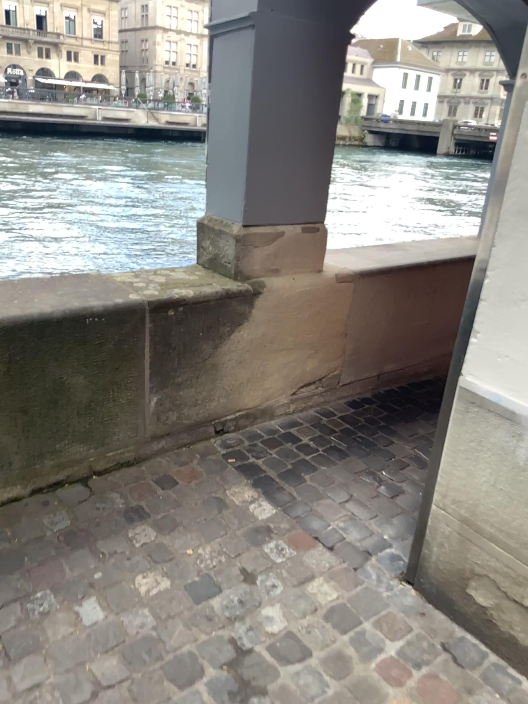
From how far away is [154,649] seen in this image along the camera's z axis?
1541 millimetres

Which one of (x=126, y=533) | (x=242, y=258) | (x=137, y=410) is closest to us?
(x=126, y=533)

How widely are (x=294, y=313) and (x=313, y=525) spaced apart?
961 millimetres

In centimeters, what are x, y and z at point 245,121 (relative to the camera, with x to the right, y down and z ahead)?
(-7, -88, 228)

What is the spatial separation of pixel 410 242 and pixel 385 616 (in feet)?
7.28

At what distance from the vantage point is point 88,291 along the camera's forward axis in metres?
2.12

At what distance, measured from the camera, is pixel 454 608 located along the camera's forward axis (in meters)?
1.69

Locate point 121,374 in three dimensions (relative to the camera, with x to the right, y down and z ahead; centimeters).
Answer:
(-53, 11, 218)

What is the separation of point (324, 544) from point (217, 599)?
426 millimetres

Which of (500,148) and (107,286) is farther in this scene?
(107,286)

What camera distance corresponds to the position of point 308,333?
106 inches

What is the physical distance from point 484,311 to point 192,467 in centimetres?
132

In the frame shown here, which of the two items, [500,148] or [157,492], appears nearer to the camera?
[500,148]

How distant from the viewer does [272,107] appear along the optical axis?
7.45 feet

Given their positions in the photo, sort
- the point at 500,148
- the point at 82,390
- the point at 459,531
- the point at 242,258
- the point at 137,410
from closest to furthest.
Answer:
the point at 500,148
the point at 459,531
the point at 82,390
the point at 137,410
the point at 242,258

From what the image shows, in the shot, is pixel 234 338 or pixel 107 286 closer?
pixel 107 286

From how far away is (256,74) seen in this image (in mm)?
2199

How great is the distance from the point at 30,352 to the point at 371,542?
132 cm

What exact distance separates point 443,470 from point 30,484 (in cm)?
144

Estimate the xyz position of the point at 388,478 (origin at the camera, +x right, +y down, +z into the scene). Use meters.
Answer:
(0.50, 0.54, 2.34)

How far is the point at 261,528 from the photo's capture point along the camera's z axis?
201 cm

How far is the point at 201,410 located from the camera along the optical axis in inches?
97.6

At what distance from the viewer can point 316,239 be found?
8.61ft
